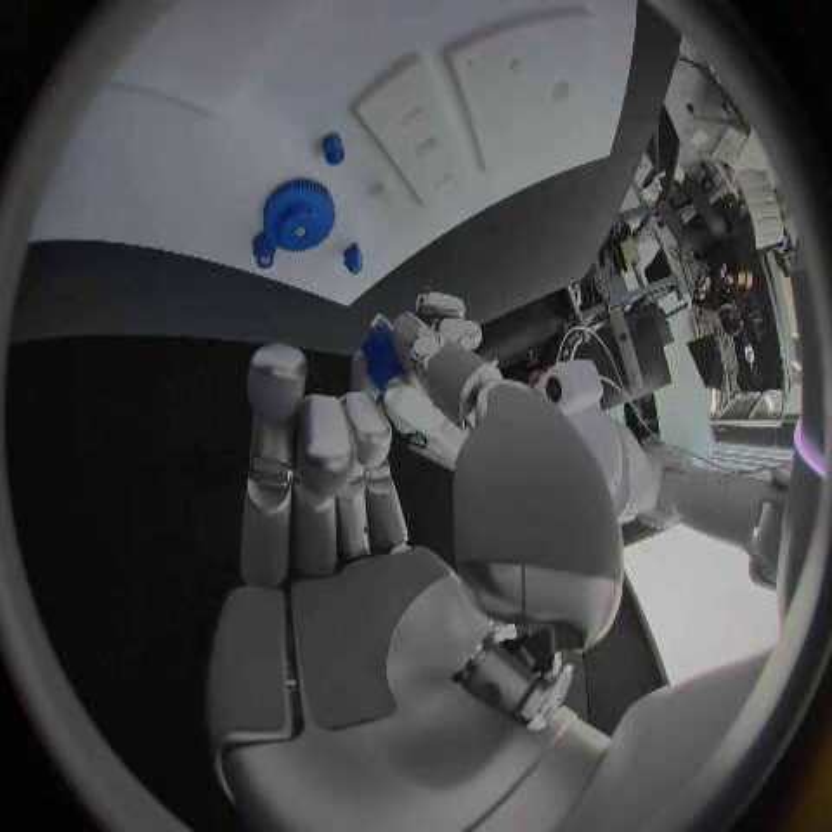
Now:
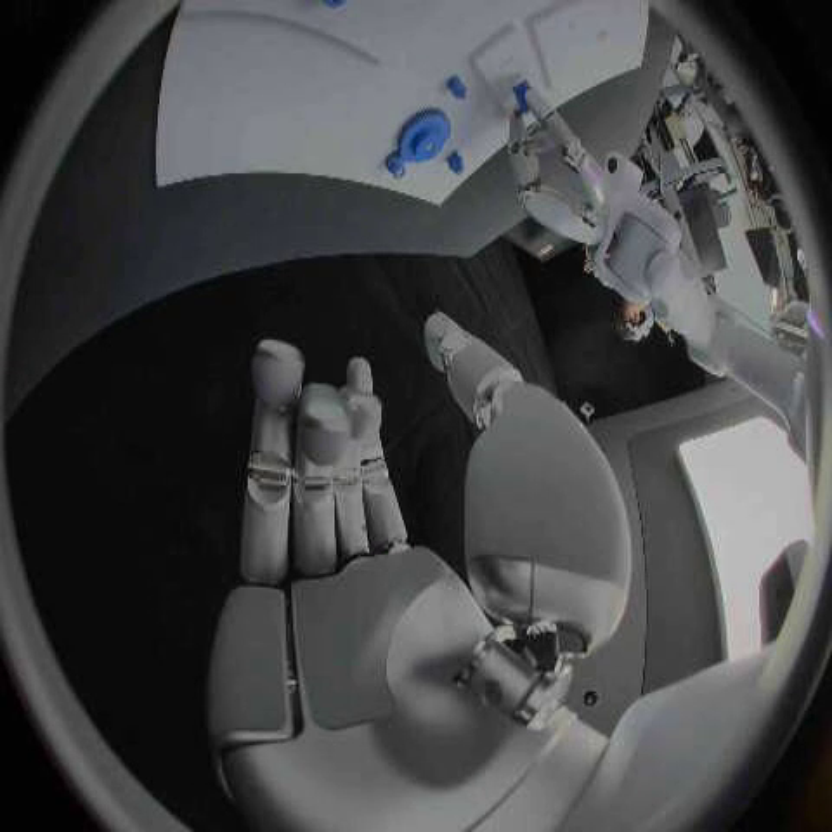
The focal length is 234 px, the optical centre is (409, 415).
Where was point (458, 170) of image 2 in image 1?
[354, 269]
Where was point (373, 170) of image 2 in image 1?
[241, 254]
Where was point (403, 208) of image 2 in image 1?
[300, 304]
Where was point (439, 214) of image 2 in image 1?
[352, 316]
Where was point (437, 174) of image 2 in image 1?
[336, 269]
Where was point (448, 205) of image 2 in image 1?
[362, 308]
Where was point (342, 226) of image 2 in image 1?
[222, 311]
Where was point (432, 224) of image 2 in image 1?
[346, 326]
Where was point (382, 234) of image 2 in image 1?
[279, 328]
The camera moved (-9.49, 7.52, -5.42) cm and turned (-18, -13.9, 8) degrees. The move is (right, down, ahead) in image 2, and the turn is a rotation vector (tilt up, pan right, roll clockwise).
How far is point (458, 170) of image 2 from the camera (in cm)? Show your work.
Same point in image 1: (354, 269)
Lens distortion: too large to triangulate
Depth ≈ 23.9 cm
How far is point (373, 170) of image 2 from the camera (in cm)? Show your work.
Same point in image 1: (241, 254)
Lens distortion: too large to triangulate
Depth ≈ 21.2 cm
